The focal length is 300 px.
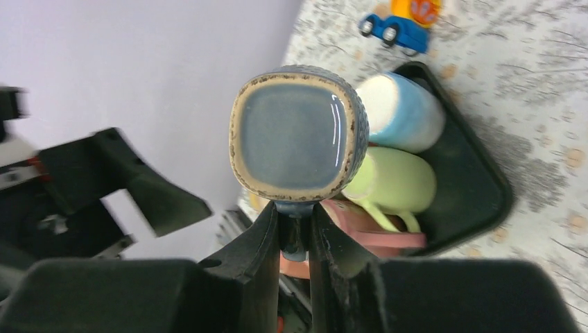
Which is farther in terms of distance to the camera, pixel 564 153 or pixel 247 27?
pixel 247 27

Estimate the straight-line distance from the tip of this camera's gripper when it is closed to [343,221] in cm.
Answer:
19.0

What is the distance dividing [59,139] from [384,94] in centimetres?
58.6

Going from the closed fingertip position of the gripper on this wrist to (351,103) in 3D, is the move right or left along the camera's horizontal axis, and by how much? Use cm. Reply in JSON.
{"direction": "right", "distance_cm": 2.0}

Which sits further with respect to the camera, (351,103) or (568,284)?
(568,284)

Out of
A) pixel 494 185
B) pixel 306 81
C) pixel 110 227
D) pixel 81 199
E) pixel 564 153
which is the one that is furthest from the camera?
pixel 494 185

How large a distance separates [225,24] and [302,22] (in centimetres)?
16.8

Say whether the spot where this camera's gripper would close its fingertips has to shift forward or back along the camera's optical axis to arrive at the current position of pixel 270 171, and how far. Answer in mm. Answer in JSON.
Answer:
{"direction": "back", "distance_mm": 41}

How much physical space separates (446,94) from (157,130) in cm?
56.1

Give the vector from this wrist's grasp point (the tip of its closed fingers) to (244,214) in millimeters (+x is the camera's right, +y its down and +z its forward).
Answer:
(-129, 91, 595)

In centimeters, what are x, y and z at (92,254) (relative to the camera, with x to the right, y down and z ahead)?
(-15.7, 6.5, 22.8)

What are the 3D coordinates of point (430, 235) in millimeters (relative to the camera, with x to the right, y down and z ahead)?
(163, 80, 363)

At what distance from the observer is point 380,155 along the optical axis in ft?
1.078

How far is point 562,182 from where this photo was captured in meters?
0.274

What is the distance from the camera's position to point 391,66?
0.447 metres

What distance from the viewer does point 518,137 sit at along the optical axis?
0.306 m

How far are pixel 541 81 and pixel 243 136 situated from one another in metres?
0.336

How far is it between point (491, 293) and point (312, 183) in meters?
0.079

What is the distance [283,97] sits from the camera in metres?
0.103

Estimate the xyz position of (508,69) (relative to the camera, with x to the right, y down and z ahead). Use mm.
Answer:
(230, -110, 322)

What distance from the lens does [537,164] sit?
291mm

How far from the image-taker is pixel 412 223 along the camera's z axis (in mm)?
358

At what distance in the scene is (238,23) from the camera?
25.96 inches

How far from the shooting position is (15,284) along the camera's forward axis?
152 mm

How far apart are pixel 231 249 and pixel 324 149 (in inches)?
1.79

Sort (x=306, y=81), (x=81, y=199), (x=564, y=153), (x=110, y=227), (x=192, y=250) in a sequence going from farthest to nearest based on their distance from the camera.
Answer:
(x=192, y=250), (x=564, y=153), (x=110, y=227), (x=81, y=199), (x=306, y=81)

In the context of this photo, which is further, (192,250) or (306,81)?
(192,250)
